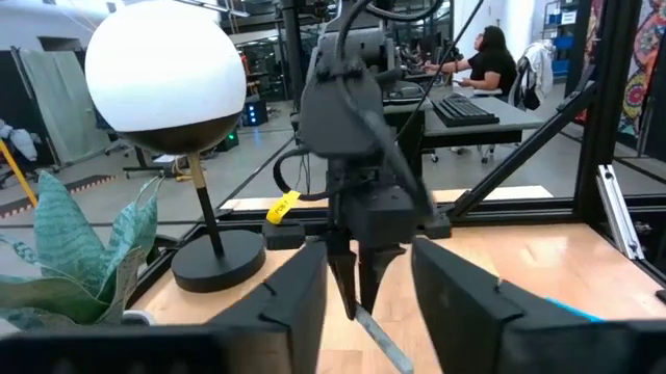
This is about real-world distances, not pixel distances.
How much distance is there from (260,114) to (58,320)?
18.314ft

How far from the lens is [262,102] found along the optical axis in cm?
554.7

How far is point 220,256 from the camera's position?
1.837ft

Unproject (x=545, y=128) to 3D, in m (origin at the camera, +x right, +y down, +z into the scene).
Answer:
(0.340, -0.101, 0.541)

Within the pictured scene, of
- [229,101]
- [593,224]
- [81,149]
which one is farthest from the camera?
[81,149]

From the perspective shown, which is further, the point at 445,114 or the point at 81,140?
the point at 81,140

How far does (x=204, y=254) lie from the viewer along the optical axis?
1.879 ft

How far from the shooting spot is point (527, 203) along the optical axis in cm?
63.8

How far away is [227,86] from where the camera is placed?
44.7cm

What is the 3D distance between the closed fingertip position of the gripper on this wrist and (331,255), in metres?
0.20

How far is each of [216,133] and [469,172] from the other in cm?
289.8

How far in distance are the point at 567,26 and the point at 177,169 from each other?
5.51m

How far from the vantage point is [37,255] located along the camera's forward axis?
1.041 ft

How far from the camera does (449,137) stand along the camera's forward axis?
3.448ft

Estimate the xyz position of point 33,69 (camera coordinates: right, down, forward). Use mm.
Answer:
(-4119, -1658, 4551)

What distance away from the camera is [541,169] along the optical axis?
292.2 centimetres

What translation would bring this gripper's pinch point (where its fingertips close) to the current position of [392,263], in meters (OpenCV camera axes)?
(0.081, 0.097, 0.426)

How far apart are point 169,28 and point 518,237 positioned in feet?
1.98

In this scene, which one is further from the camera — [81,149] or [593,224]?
[81,149]

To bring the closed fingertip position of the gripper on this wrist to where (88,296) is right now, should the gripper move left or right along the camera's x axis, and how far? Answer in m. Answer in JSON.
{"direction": "left", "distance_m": 0.225}

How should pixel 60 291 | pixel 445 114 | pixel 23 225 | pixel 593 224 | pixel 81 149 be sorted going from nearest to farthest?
pixel 60 291 → pixel 593 224 → pixel 445 114 → pixel 23 225 → pixel 81 149

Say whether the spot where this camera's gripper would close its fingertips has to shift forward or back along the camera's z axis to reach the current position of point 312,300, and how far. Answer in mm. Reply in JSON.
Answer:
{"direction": "back", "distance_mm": 33}

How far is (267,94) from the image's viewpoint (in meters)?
5.55

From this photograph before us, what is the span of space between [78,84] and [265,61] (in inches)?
112.85

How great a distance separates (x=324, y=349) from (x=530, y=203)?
484mm

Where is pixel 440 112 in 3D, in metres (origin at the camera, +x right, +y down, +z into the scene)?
(0.375, -0.278, 1.201)

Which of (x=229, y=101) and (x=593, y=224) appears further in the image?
(x=593, y=224)
